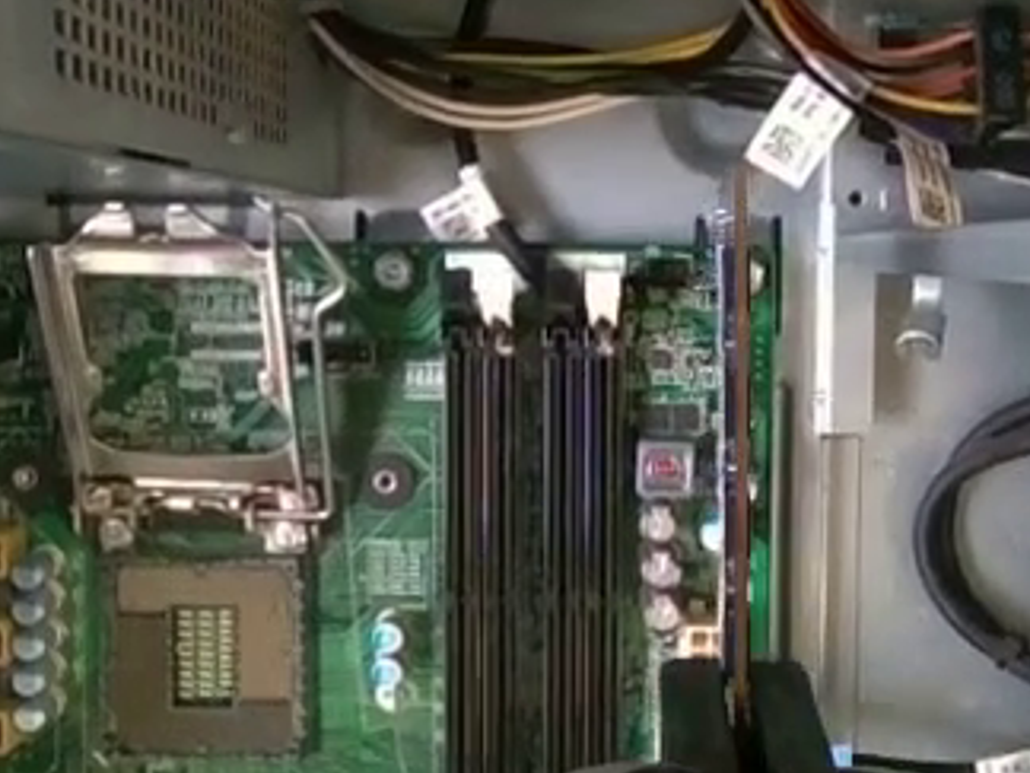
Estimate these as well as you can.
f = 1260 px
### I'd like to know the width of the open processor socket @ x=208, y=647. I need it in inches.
Roughly 1.5 inches

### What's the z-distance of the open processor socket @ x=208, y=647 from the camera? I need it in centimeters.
Roughly 26.1 centimeters

